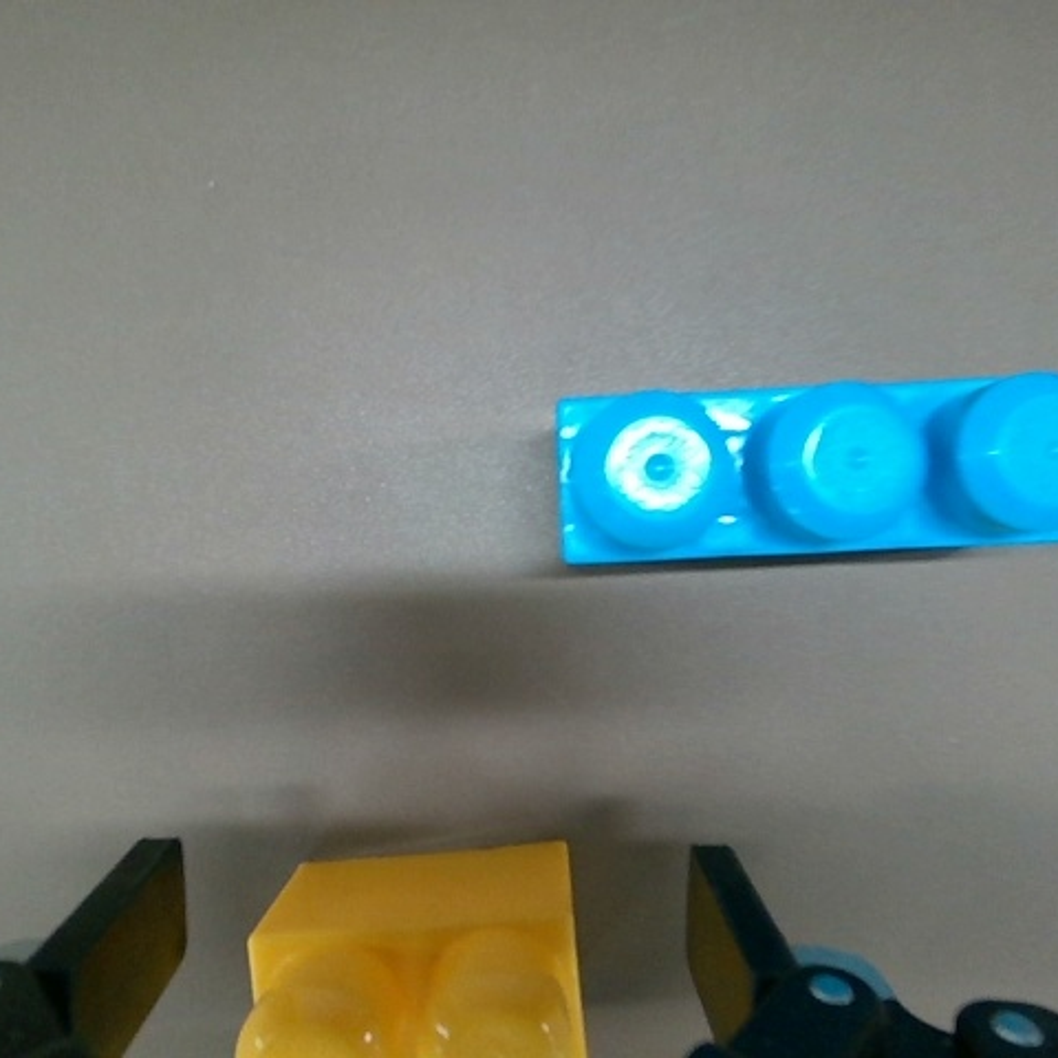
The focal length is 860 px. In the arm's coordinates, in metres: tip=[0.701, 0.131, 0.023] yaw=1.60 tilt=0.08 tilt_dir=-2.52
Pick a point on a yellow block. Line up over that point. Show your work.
Yellow block: pixel (419, 955)
Spot straight below the gripper: (458, 798)
Gap right in the picture ≈ -0.005 m
Gap up in the picture ≈ -0.023 m
Picture right, in the arm's axes = (cos(yaw), sin(yaw)) = (cos(1.60), sin(1.60)) = (-0.029, 1.000)
Picture up, in the arm's axes = (-sin(yaw), cos(yaw)) = (-1.000, -0.029)
Move = gap right × picture right + gap up × picture up = -0.005 × (-0.029, 1.000) + (-0.023) × (-1.000, -0.029) = (0.023, -0.004) m
New position = tip + move = (0.701, 0.131) + (0.023, -0.004) = (0.724, 0.127) m
Distance to move = √(0.023² + (-0.004)²) = 0.023 m
Lined up to begin with (within 0.02 m)? 0.023 ≥ 0.02, so no
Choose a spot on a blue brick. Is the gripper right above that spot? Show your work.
Blue brick: pixel (836, 470)
Spot straight below the gripper: (458, 798)
Gap right in the picture ≈ 0.070 m
Gap up in the picture ≈ 0.072 m
Picture right, in the arm's axes = (cos(yaw), sin(yaw)) = (cos(1.60), sin(1.60)) = (-0.029, 1.000)
Picture up, in the arm's axes = (-sin(yaw), cos(yaw)) = (-1.000, -0.029)
Move = gap right × picture right + gap up × picture up = 0.070 × (-0.029, 1.000) + 0.072 × (-1.000, -0.029) = (-0.074, 0.068) m
New position = tip + move = (0.701, 0.131) + (-0.074, 0.068) = (0.627, 0.199) m
Distance to move = √((-0.074)² + 0.068²) = 0.100 m
Lined up (within 0.02 m)? 0.100 ≥ 0.02, so no
